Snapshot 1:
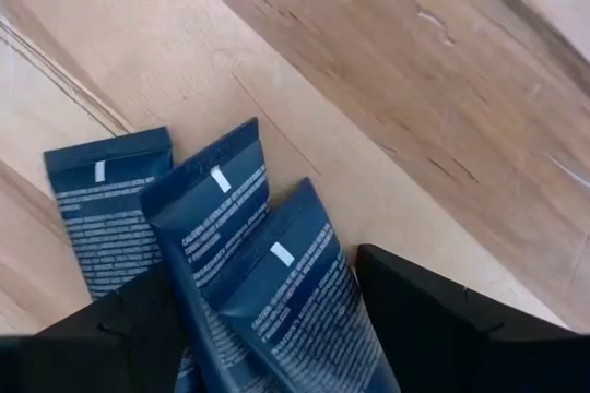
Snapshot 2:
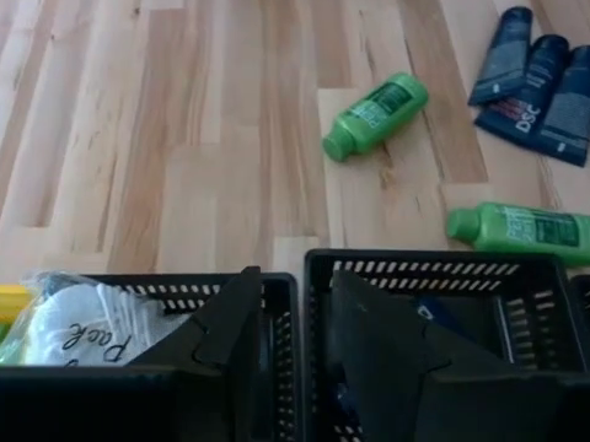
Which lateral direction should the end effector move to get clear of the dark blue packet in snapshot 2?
Left
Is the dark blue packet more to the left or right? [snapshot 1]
Left
